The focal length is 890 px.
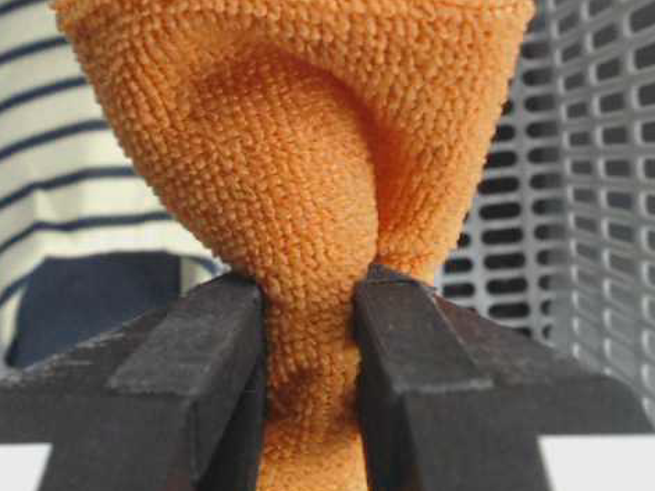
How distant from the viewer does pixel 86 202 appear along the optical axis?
345 mm

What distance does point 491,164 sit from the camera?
1.565 feet

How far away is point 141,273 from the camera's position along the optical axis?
0.389m

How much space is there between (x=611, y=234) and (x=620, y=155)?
0.186ft

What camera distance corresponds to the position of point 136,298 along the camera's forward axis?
15.32 inches

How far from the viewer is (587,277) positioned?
45.5 cm

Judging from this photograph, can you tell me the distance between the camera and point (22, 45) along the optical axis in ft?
1.144

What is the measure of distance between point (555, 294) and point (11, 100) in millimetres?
294

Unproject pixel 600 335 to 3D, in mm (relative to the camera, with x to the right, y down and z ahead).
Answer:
(134, 45, 436)

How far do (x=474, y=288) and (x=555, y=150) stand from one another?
0.284 ft

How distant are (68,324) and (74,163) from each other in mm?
81

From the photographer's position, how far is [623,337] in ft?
1.370

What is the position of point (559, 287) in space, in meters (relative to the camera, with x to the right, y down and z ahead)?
(0.125, 0.023, 0.478)

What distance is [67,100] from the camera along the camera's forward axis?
34.5 centimetres

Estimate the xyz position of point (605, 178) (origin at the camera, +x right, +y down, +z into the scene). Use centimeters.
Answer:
(13.0, -3.1, 41.4)

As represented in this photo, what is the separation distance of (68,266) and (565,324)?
0.848 feet

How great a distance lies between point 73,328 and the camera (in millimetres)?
388
